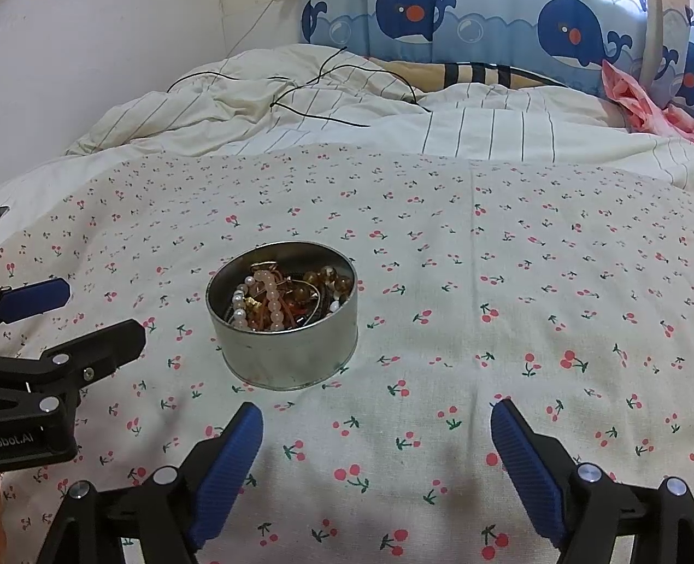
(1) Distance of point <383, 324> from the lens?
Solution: About 23.1 centimetres.
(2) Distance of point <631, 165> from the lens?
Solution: About 40.3 centimetres.
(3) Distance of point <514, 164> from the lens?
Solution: About 40.4 centimetres.
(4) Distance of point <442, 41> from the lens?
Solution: About 76.8 centimetres.
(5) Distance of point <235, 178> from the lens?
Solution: About 50.1 centimetres.
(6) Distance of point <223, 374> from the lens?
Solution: About 20.3 centimetres.
